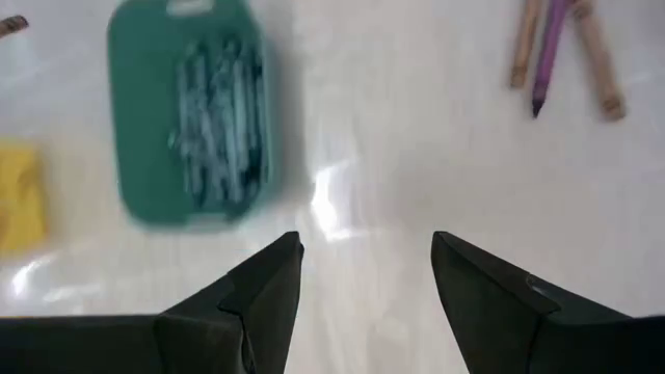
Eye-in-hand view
(1) If you stood beside the camera facing the same way as the lens, which side is the brown-tipped paper-wrapped crayon at (610, 97) on, right or left?
Solution: right
(2) Which way should the brown-tipped paper-wrapped crayon at (610, 97) slide to reach the nearer side edge of the photo, left or right?
Solution: right
(3) If you swept your gaze across the photo from one side edge to the other, which edge, right or left, should you start from to reach the purple crayon at (548, 63) as late as possible?
Solution: left
